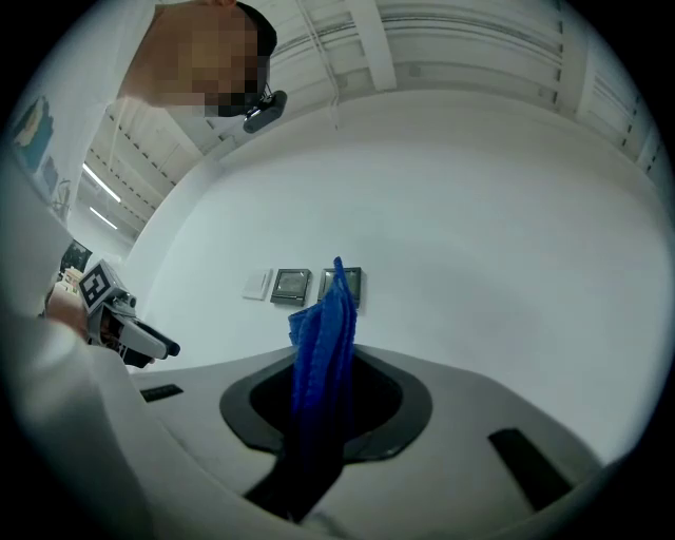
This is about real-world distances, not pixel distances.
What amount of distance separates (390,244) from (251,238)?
1.506ft

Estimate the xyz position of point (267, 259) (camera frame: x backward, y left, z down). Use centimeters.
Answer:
(-44.0, 20.5, -2.0)

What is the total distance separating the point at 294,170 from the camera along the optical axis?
0.665 metres

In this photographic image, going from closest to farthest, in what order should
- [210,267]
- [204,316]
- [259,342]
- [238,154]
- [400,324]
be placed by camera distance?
[400,324] < [259,342] < [204,316] < [210,267] < [238,154]

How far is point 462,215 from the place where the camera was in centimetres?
29.1

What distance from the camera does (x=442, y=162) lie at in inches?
15.53

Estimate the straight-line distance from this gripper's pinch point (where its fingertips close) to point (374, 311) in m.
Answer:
0.180

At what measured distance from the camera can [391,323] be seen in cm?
25.0

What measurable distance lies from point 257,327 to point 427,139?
2.825ft

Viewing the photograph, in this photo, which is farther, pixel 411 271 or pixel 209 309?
pixel 209 309

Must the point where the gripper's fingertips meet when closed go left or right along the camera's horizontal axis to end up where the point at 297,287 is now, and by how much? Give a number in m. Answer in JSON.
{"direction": "left", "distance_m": 0.081}

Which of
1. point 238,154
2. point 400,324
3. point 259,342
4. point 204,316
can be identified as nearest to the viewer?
point 400,324

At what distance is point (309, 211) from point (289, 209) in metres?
0.092

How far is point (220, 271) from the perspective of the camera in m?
0.495

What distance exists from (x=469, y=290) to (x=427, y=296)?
0.248 ft

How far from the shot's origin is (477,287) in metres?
0.220

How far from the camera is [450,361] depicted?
0.609ft

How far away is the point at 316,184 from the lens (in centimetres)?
54.3

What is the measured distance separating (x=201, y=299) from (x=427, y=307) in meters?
0.682

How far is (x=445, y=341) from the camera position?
204 millimetres

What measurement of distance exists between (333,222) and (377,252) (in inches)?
6.32

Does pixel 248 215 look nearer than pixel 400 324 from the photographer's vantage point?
No

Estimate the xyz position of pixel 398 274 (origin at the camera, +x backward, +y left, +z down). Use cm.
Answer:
(-28.8, -11.3, 1.5)

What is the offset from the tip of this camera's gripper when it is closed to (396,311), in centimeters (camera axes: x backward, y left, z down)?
(-15.0, -10.6, 2.3)

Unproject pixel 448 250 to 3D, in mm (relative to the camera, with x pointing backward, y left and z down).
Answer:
(-271, -214, -31)

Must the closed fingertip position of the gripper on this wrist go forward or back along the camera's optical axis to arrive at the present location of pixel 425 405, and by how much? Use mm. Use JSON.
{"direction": "back", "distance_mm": 63}

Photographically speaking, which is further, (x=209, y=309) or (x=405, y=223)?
(x=209, y=309)
